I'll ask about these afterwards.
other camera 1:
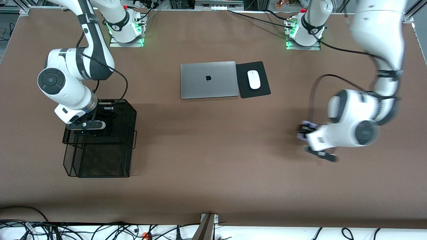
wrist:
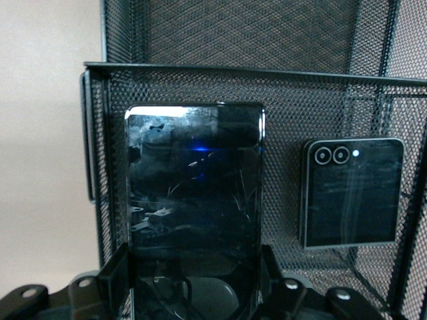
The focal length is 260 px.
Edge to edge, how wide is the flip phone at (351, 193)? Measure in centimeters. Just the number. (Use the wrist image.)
7.3

